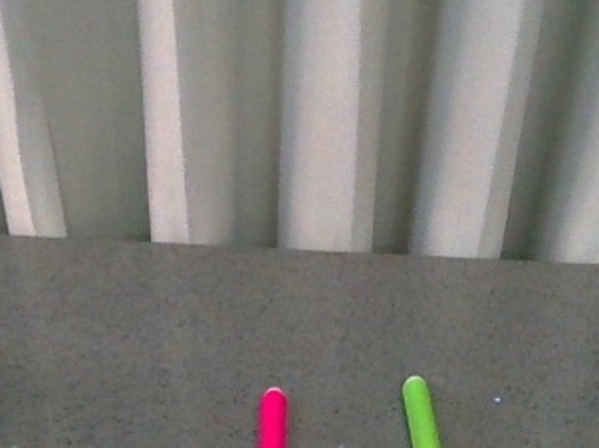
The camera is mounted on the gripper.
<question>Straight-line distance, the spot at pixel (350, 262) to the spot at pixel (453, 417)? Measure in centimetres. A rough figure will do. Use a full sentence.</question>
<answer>The actual distance between the spot at pixel (350, 262) and the spot at pixel (453, 417) is close to 19cm.</answer>
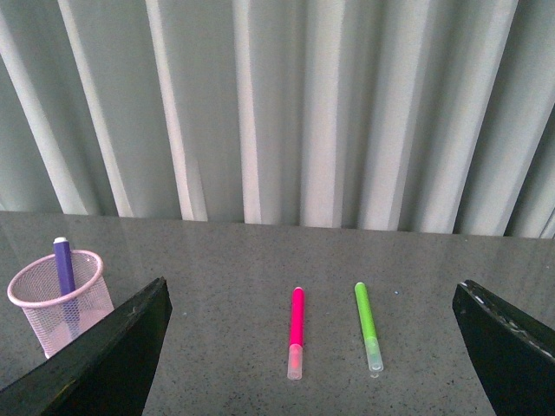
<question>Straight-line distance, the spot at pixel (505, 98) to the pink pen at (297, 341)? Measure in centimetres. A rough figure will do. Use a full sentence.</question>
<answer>The actual distance between the spot at pixel (505, 98) and the pink pen at (297, 341) is close to 48cm.</answer>
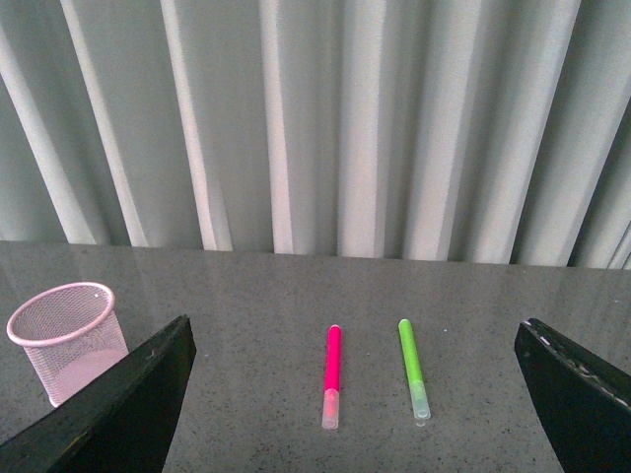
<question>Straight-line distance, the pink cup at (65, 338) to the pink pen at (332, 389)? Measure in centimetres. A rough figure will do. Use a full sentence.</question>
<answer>The actual distance between the pink cup at (65, 338) and the pink pen at (332, 389) is close to 25cm.</answer>
